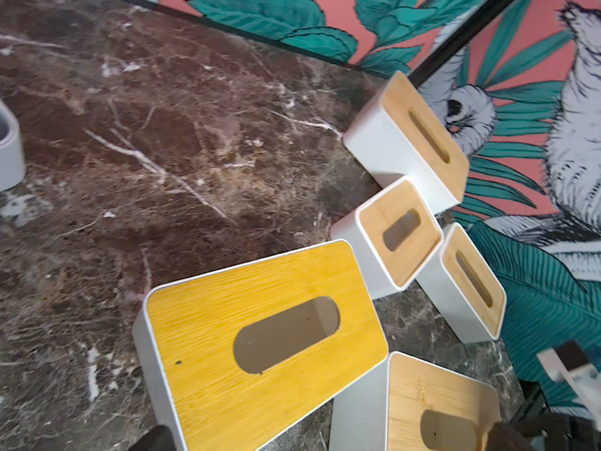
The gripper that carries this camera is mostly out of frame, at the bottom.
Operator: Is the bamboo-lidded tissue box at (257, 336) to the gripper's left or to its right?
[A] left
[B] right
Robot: [A] left
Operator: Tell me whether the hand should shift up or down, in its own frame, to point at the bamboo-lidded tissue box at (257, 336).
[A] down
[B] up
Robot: [A] down
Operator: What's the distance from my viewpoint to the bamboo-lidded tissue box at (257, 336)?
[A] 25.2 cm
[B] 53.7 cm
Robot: [A] 25.2 cm
